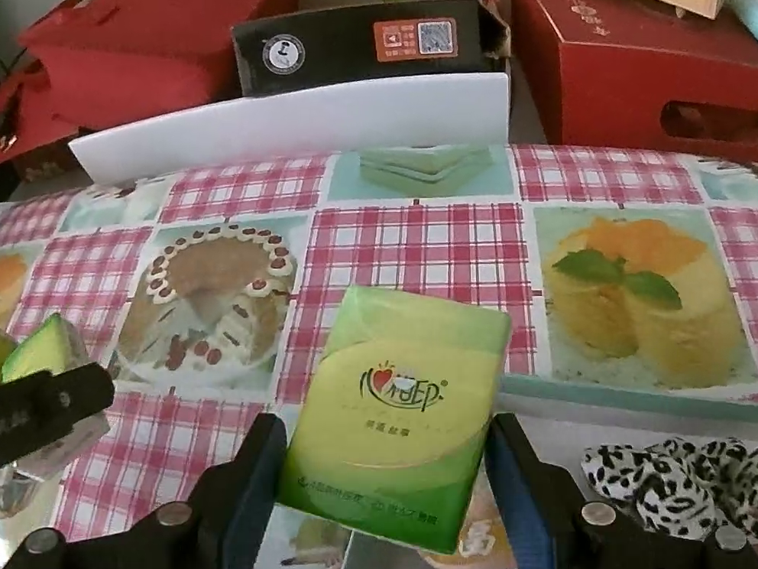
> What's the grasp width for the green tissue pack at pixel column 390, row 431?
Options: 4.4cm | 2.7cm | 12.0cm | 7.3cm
4.4cm
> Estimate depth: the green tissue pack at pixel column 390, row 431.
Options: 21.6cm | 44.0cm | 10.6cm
10.6cm
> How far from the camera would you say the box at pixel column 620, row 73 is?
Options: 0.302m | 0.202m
0.302m
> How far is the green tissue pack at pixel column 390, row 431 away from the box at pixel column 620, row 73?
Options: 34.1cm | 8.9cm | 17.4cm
34.1cm
